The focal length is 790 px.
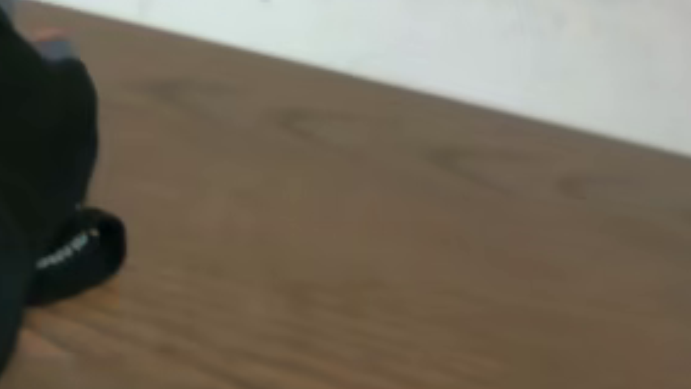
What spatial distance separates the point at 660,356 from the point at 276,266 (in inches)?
8.18

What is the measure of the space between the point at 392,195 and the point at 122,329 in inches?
8.51

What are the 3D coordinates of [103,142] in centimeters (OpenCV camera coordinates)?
(-13.9, -3.0, 43.8)

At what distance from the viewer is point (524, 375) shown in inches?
15.61

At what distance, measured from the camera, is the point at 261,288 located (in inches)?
14.98

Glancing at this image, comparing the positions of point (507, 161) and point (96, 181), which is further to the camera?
point (507, 161)

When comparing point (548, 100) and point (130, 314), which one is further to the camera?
point (548, 100)

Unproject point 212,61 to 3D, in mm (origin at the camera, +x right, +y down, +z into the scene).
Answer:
(-98, -97, 570)

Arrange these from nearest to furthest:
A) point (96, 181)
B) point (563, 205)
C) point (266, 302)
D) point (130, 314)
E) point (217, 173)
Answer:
point (130, 314) → point (266, 302) → point (96, 181) → point (217, 173) → point (563, 205)

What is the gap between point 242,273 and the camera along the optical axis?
384 millimetres

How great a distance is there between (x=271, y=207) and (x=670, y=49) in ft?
1.231

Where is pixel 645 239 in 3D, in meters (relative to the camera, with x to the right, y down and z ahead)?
(0.190, 0.028, 0.554)

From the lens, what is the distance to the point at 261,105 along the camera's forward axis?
0.539 m

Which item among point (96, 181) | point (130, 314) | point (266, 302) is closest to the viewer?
point (130, 314)

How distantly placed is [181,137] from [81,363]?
19.5 centimetres

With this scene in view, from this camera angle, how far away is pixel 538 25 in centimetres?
62.9

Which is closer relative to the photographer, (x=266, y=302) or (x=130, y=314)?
(x=130, y=314)

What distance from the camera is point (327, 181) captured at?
484 millimetres

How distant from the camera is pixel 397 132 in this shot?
1.867 ft

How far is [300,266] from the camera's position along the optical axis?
1.332 feet

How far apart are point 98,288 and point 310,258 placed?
116 millimetres

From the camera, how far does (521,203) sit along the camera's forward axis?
0.541m

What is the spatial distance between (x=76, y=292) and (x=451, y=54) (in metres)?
0.391
